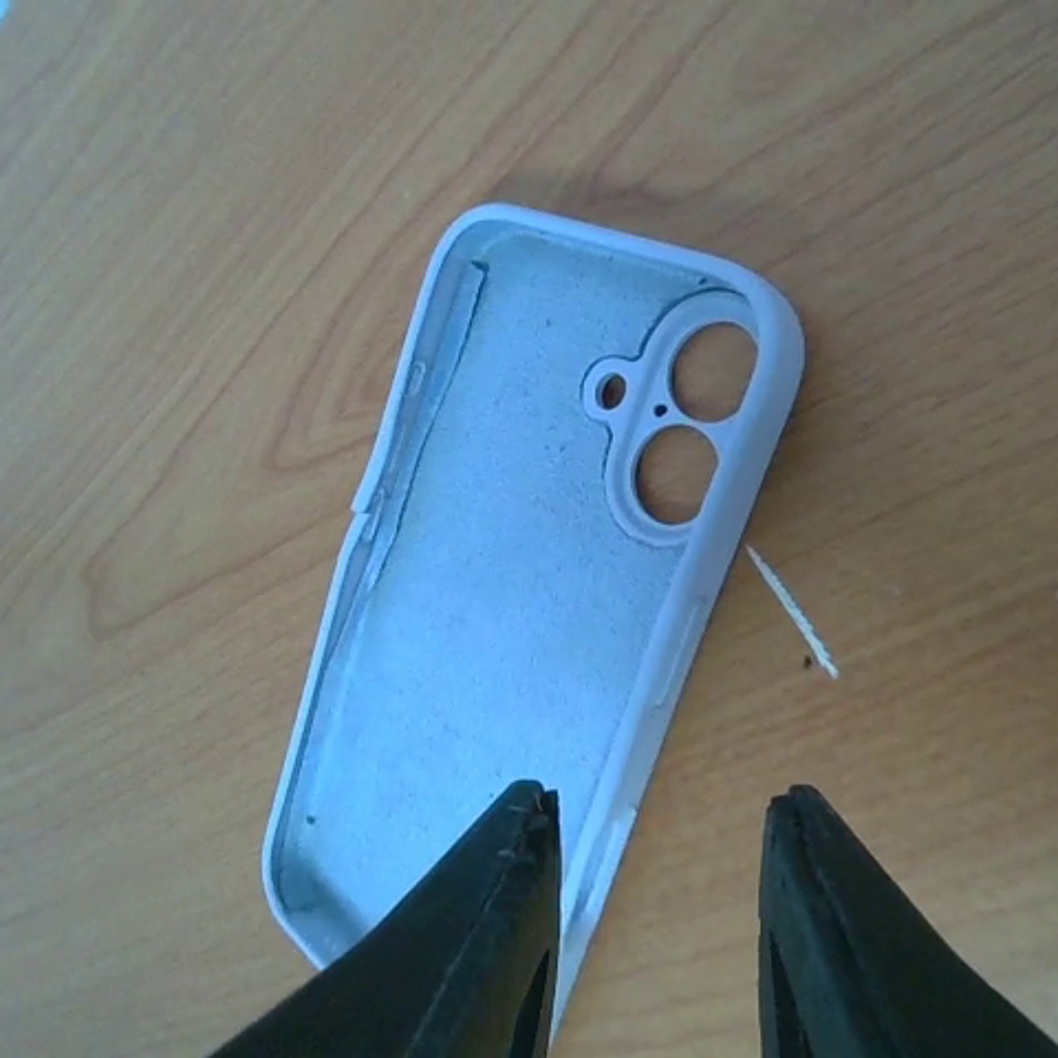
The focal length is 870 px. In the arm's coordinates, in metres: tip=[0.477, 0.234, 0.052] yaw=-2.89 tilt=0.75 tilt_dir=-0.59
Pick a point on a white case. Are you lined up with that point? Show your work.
White case: pixel (514, 618)
Spot straight below the gripper: (813, 750)
Offset right in the picture ≈ -0.055 m
Offset up in the picture ≈ 0.018 m
Picture right, in the arm's axes = (cos(yaw), sin(yaw)) = (cos(-2.89), sin(-2.89)) = (-0.969, -0.249)
Picture up, in the arm's axes = (-sin(yaw), cos(yaw)) = (0.249, -0.969)
Move = offset right · picture right + offset up · picture up = -0.055 · (-0.969, -0.249) + 0.018 · (0.249, -0.969) = (0.058, -0.004) m
Target = tip + move = (0.477, 0.234) + (0.058, -0.004) = (0.535, 0.230) m
Length of the move = √(0.058² + (-0.004)²) = 0.058 m
Lined up (within 0.02 m)? 0.058 ≥ 0.02, so no
